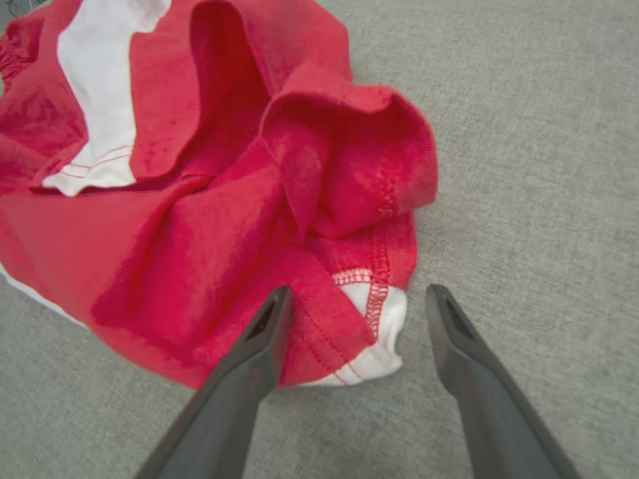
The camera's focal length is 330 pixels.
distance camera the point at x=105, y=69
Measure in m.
0.148 metres
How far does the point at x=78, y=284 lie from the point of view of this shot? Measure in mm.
107 millimetres
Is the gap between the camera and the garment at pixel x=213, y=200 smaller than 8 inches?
yep
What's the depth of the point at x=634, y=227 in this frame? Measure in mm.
101 millimetres
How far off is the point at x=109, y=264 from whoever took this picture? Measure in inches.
4.2 inches
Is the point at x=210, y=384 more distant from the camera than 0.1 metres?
nope
